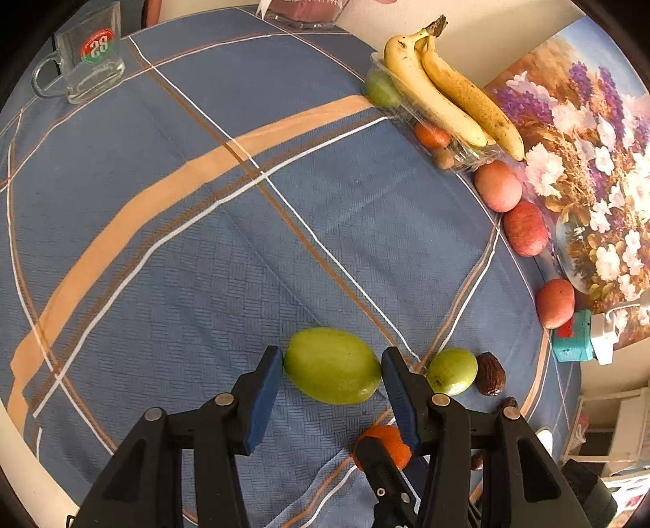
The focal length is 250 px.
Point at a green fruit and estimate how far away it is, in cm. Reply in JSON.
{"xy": [328, 364], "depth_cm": 10.7}
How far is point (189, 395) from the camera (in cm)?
11.9
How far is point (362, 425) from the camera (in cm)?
15.3
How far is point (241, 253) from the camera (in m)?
0.148
